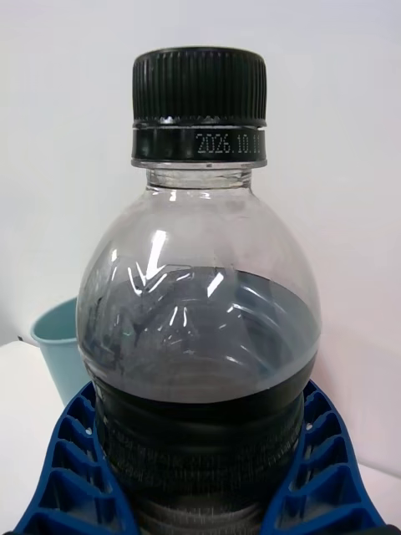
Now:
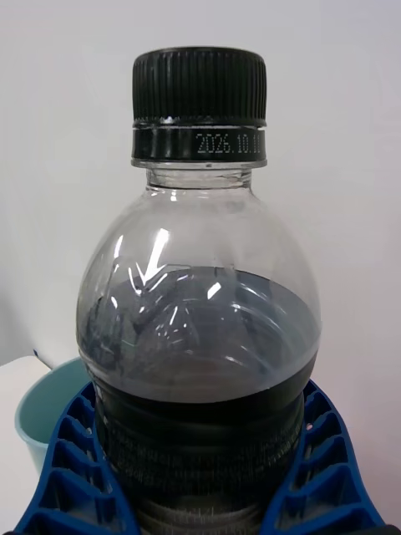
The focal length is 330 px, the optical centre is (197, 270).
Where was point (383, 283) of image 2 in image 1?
[294, 176]
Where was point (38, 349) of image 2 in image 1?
[24, 334]
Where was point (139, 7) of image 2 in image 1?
out of view
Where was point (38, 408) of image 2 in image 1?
[46, 333]
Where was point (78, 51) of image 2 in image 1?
[48, 39]
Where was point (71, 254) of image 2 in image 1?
[53, 223]
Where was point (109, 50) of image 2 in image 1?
[76, 35]
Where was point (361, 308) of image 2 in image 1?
[283, 198]
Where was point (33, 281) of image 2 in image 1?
[15, 262]
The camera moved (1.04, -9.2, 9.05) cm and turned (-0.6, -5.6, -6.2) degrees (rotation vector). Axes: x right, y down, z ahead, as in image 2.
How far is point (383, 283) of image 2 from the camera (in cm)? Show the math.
In image 1: (294, 176)
Lens distortion: small
Without the rotation = (294, 176) rotated by (0.6, 5.6, 6.2) degrees = (341, 182)
Shift in y = 182 − 283 = -101 px
Pixels from centre = 182 − 270 = -88 px
Depth = (focal length × move down − pixels from centre × move ahead) ÷ shift = (330 × (-9.2) − (-88) × 9.05) ÷ (-101) = (-3036 − (-796.4)) ÷ (-101) = -2239.6 ÷ (-101) = 22.2 cm
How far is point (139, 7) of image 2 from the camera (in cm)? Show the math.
In image 1: out of view, so can't triangulate
Estimated depth ≈ 29.5 cm
